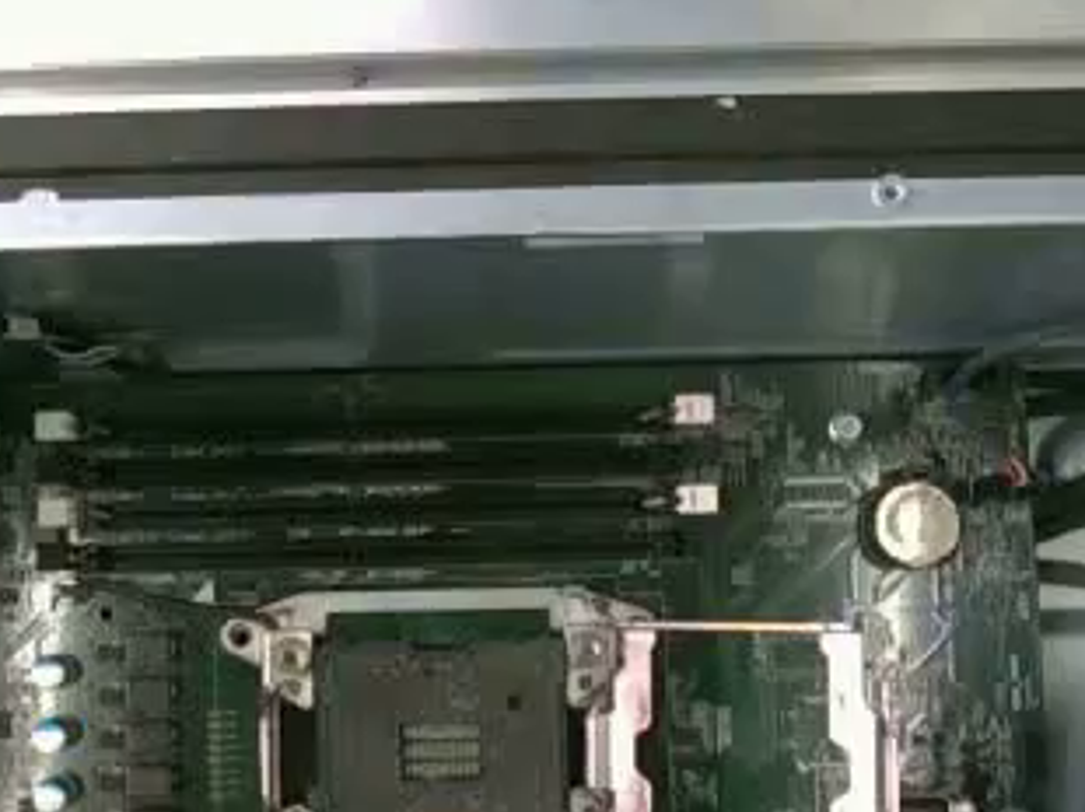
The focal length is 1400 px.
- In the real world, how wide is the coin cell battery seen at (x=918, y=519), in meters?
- Width-wise, the coin cell battery seen at (x=918, y=519) comes in at 0.023 meters.
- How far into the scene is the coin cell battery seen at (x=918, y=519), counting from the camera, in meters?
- From the viewpoint of this photo, the coin cell battery seen at (x=918, y=519) is 0.326 meters away.
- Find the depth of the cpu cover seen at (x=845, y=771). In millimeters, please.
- The cpu cover seen at (x=845, y=771) lies at roughly 327 millimeters from the camera.
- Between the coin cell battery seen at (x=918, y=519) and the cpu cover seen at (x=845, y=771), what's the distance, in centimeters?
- The actual distance between the coin cell battery seen at (x=918, y=519) and the cpu cover seen at (x=845, y=771) is close to 6.2 centimeters.
